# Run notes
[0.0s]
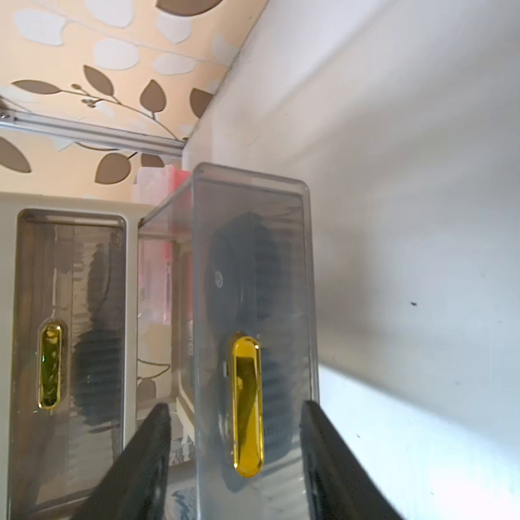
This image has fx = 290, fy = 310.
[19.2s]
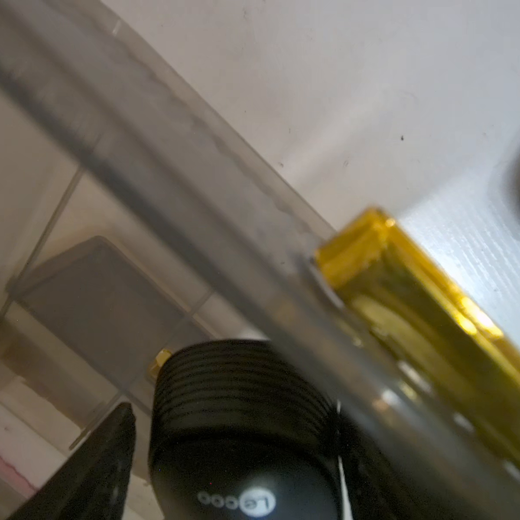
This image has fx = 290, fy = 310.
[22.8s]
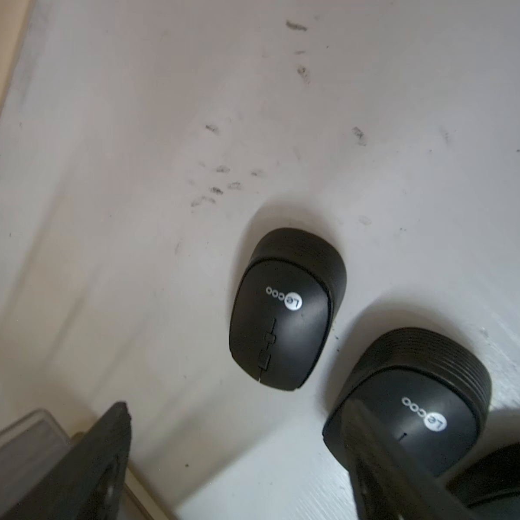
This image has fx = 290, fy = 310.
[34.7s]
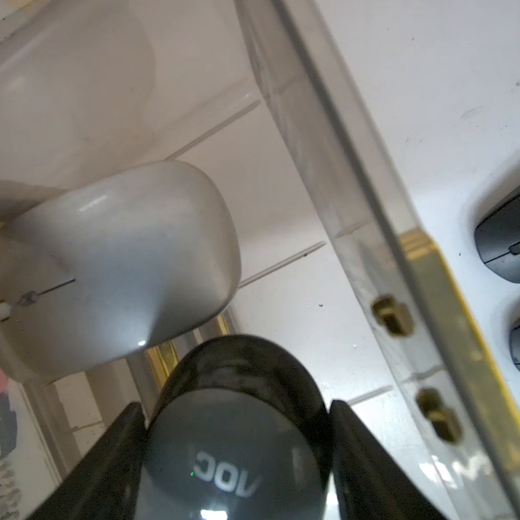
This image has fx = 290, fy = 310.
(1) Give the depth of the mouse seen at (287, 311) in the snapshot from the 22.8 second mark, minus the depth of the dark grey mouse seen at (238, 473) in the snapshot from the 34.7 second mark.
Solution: 3.3 inches
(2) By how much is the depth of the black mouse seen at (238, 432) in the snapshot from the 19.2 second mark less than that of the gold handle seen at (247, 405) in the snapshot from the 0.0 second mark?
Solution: 1.9 inches
